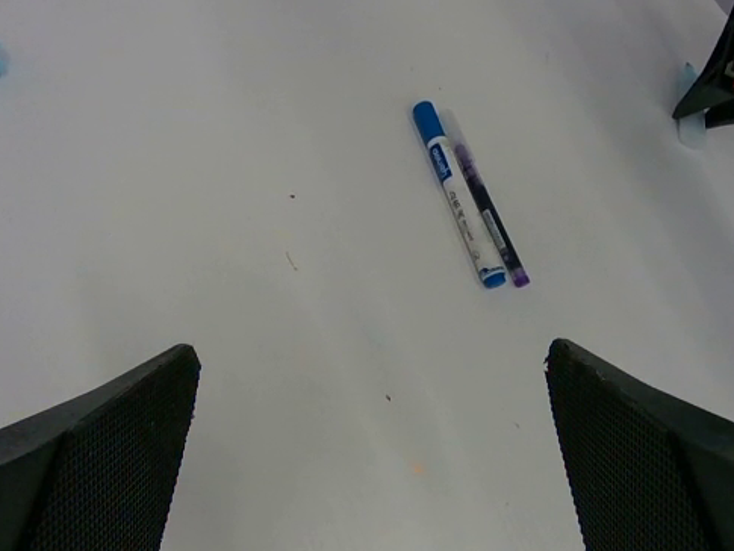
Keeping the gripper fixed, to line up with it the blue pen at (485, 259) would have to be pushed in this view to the left.
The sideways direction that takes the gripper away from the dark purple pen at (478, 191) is left.
